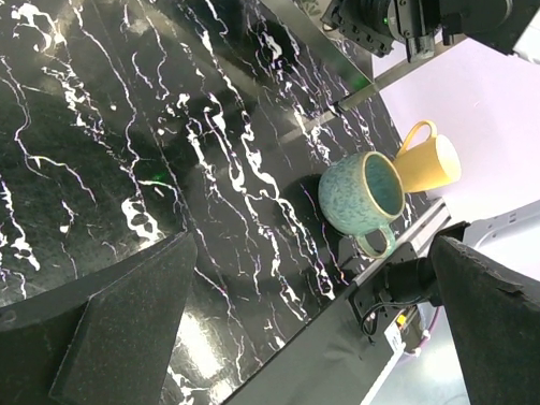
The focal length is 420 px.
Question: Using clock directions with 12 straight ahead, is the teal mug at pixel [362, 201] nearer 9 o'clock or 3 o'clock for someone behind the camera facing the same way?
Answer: 3 o'clock

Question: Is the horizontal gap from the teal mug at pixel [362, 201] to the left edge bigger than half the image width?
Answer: yes

